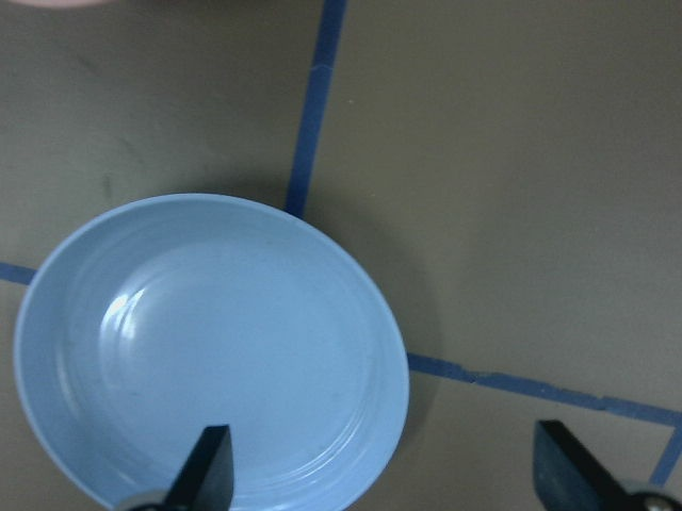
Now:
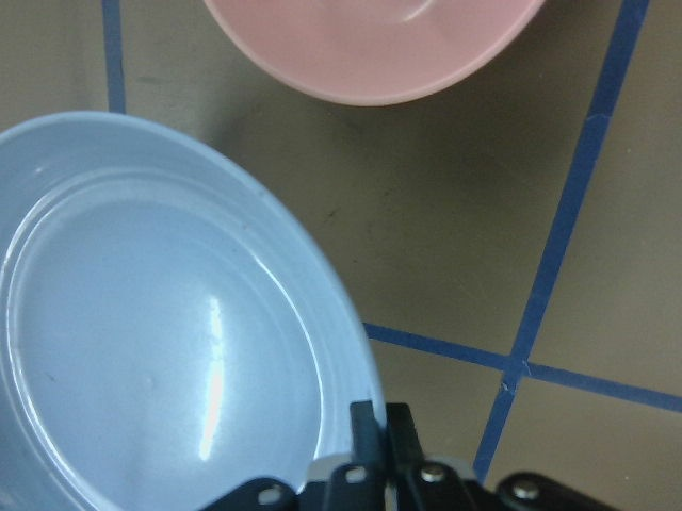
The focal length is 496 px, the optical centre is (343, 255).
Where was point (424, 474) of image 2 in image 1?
on the gripper
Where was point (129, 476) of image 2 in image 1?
out of view
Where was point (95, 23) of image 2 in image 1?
out of view
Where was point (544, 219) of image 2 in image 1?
[283, 166]
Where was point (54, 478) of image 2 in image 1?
out of view
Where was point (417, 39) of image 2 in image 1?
out of view
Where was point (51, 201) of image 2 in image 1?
out of view
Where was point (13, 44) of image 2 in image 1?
out of view
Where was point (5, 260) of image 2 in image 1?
out of view
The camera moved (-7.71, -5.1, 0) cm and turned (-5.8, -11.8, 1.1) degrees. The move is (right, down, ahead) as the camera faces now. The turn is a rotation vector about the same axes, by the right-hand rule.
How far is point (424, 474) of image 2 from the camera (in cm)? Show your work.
Same point in image 1: it moves with the camera, so can't triangulate
Depth ≈ 11.3 cm
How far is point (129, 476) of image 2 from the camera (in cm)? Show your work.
Same point in image 1: out of view, so can't triangulate
Depth ≈ 19.8 cm
